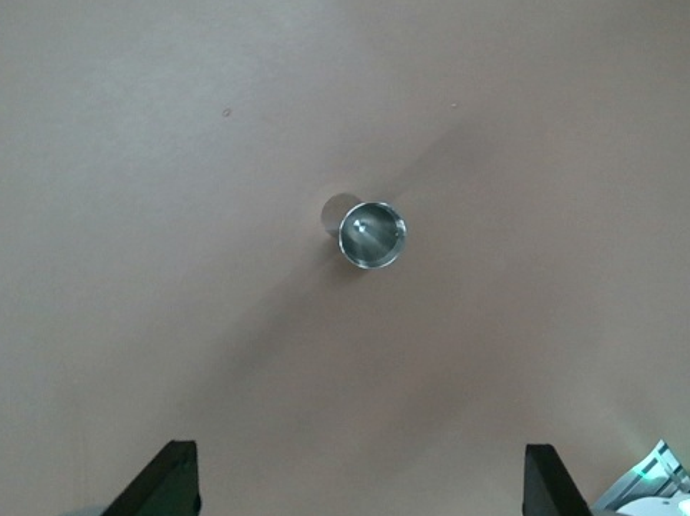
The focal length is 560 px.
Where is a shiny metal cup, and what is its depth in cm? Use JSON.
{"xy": [370, 230], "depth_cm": 39.8}
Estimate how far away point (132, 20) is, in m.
0.424
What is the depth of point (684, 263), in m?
0.608
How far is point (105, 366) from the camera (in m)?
0.456
